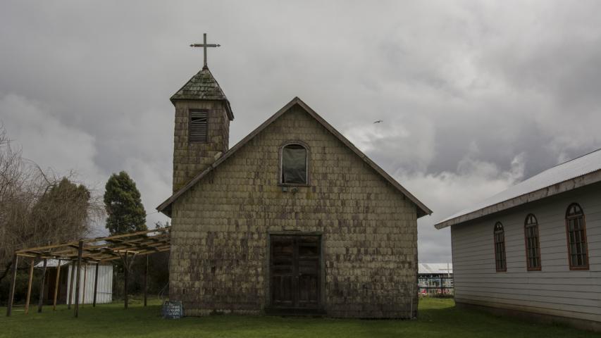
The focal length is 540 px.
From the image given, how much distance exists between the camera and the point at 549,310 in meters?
14.7

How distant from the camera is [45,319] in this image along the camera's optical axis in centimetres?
1747

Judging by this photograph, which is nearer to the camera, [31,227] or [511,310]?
[511,310]

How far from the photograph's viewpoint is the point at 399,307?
16.7 metres

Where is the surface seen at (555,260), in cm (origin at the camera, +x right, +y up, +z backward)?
(679, -245, -1438)

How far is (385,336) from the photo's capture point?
41.7 feet

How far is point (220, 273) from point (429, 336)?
6.70 m

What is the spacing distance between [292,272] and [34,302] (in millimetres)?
18779

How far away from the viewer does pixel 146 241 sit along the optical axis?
772 inches

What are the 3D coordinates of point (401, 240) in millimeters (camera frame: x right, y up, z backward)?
(3169, -2249, -17000)

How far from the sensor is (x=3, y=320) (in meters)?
17.1

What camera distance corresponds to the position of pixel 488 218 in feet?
62.9

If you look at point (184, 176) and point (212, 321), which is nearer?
point (212, 321)

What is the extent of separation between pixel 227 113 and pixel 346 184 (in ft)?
19.2

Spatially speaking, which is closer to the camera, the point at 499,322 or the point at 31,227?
the point at 499,322

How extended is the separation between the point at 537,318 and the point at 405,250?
4164 millimetres

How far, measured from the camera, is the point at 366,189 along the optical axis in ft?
56.7

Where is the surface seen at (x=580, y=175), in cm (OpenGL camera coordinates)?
(634, -15, -1223)

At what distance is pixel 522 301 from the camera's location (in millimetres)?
16359

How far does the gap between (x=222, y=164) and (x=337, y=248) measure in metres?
4.50

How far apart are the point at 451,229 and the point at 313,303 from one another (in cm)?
928

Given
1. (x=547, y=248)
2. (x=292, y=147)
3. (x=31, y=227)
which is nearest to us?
(x=547, y=248)

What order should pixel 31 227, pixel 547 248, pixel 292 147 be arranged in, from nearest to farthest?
pixel 547 248 < pixel 292 147 < pixel 31 227
